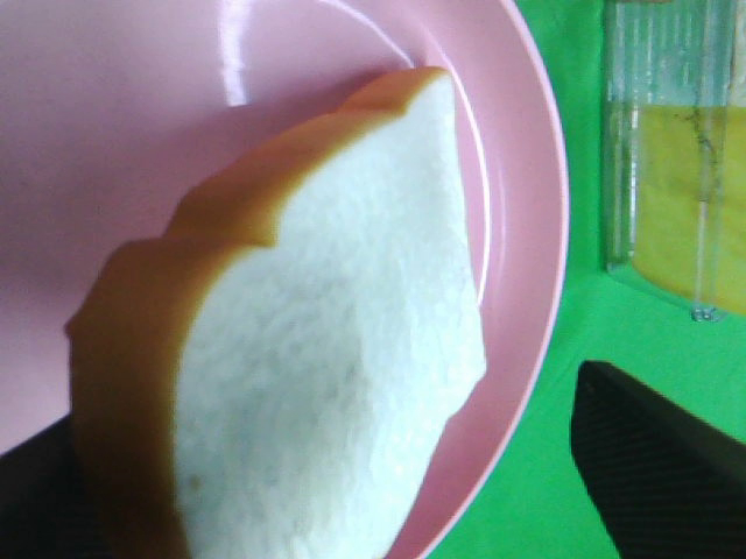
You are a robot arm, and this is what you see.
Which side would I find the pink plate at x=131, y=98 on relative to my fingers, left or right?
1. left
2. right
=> 1.
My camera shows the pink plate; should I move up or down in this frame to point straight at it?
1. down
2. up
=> 2.
